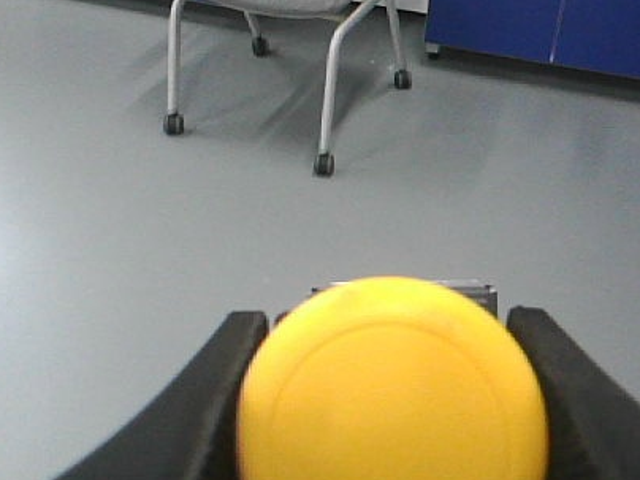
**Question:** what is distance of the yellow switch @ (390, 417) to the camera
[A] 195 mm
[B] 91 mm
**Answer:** B

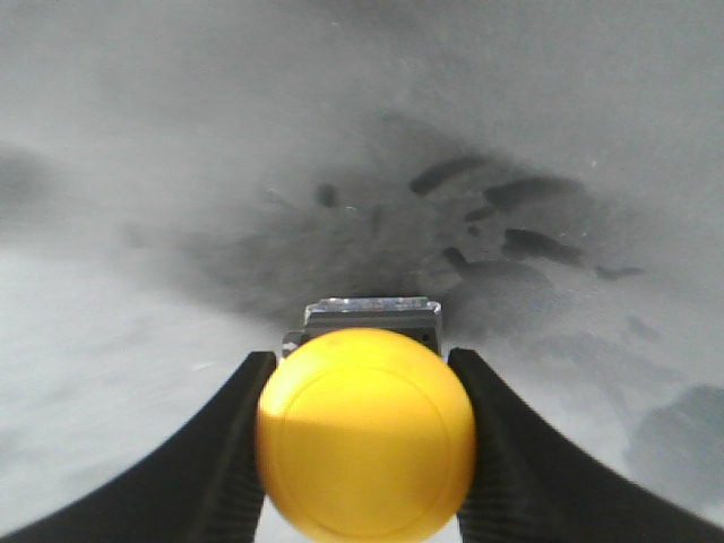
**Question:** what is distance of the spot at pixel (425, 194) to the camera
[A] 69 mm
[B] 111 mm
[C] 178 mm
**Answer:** C

